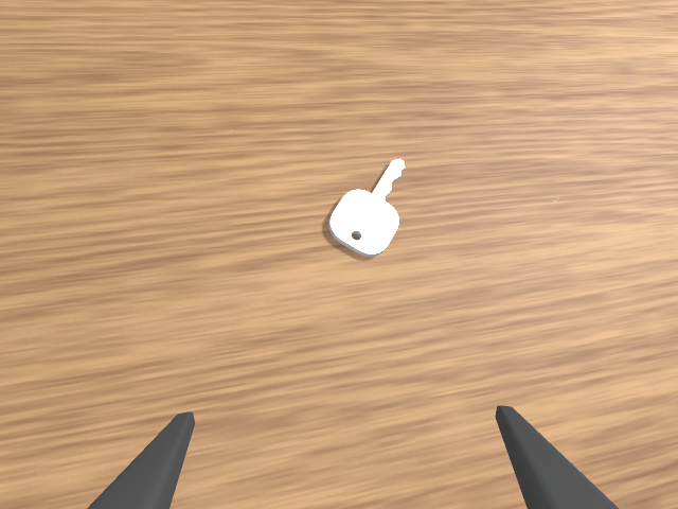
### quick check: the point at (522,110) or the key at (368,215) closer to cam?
the key at (368,215)

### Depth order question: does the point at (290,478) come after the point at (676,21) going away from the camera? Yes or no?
no

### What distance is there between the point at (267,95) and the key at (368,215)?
roughly 7.1 cm

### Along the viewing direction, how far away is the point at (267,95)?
roughly 21.1 cm

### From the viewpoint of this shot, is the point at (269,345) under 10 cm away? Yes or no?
no

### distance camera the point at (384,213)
roughly 19.6 cm

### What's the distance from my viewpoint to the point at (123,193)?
roughly 18.1 cm

